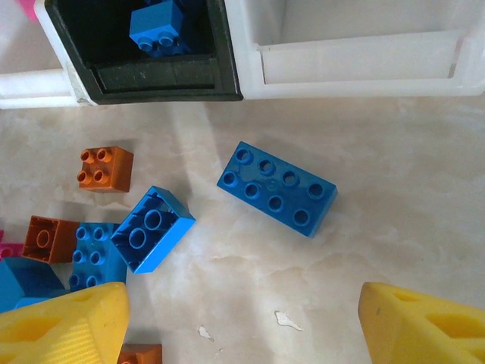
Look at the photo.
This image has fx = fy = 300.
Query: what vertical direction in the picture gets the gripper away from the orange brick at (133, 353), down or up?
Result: up
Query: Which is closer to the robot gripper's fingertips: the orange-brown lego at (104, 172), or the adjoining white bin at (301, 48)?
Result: adjoining white bin
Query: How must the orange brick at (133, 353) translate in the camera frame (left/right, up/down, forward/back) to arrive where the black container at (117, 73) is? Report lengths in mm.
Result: left: 21, up: 178 and forward: 25
